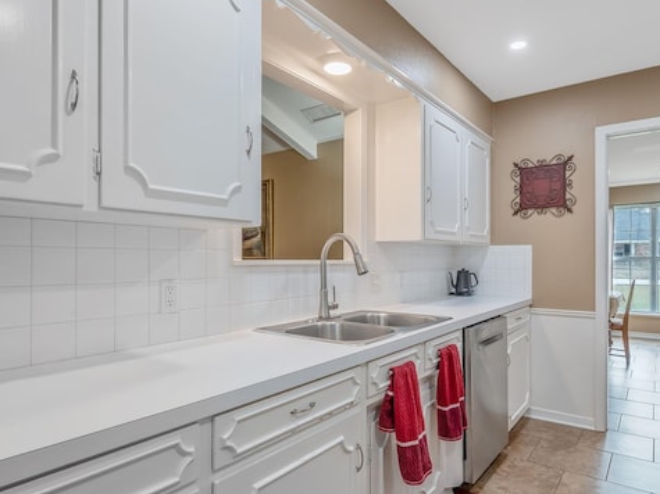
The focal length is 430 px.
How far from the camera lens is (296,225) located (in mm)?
2206

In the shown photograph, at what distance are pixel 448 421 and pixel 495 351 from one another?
0.70 meters

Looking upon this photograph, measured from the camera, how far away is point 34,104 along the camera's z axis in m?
0.96

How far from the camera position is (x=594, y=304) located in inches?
118

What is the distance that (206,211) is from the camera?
4.27 ft

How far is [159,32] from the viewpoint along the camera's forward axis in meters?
1.20

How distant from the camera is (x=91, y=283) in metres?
1.31

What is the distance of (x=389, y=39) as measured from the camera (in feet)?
7.28

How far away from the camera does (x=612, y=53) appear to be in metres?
2.69

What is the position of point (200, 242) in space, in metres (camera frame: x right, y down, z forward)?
(-0.47, -0.02, 1.61)

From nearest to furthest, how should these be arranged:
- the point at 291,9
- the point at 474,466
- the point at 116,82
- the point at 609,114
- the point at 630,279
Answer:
the point at 116,82
the point at 291,9
the point at 474,466
the point at 609,114
the point at 630,279

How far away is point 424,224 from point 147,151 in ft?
5.39

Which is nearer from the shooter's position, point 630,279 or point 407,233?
point 407,233

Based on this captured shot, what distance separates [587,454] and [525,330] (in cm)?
88

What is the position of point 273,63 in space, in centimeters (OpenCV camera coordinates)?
(-25, -82, 196)

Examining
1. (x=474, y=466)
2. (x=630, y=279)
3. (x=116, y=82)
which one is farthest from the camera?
(x=630, y=279)

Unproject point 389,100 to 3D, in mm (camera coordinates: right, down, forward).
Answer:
(357, -861, 2537)

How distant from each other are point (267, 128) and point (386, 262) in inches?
43.9

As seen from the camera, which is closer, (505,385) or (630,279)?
(505,385)

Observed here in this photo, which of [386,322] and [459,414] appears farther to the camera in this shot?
[386,322]

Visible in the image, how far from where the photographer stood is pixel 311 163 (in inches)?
92.7

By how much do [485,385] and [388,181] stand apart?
128 cm

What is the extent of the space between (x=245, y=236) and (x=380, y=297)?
1032mm
